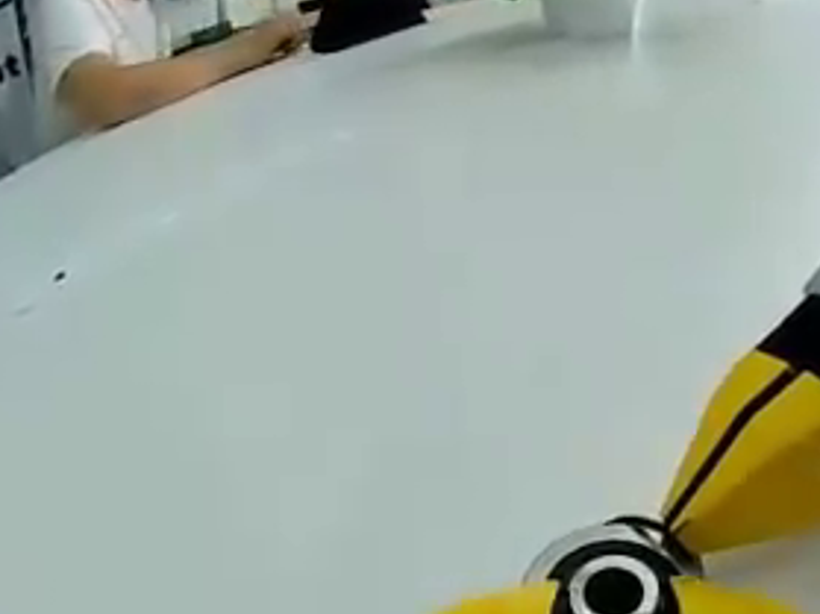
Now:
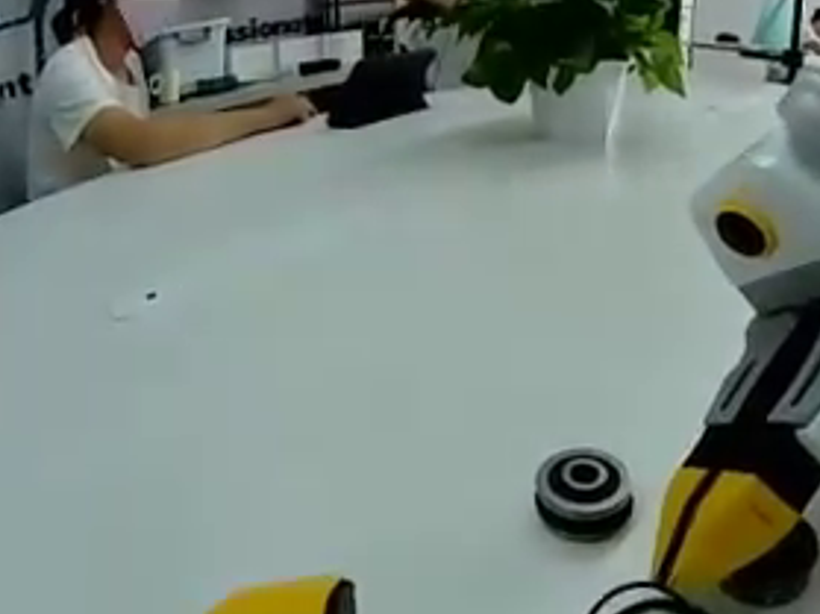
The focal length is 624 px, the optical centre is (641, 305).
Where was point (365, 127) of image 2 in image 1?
[359, 48]
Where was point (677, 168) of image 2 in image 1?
[718, 60]
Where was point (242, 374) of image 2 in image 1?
[134, 382]
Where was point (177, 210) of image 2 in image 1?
[127, 166]
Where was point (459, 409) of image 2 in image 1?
[417, 428]
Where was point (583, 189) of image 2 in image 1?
[607, 86]
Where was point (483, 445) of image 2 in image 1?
[452, 497]
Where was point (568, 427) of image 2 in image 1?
[596, 454]
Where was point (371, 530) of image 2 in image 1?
out of view
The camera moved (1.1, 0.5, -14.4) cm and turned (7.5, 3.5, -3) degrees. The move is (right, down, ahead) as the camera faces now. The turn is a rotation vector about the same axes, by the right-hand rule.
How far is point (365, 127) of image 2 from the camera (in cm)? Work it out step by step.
In image 1: (359, 48)
Lens distortion: too large to triangulate
Estimated depth ~ 98.6 cm
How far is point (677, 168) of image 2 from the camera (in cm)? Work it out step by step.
In image 1: (718, 60)
Lens distortion: too large to triangulate
Estimated depth ~ 80.2 cm
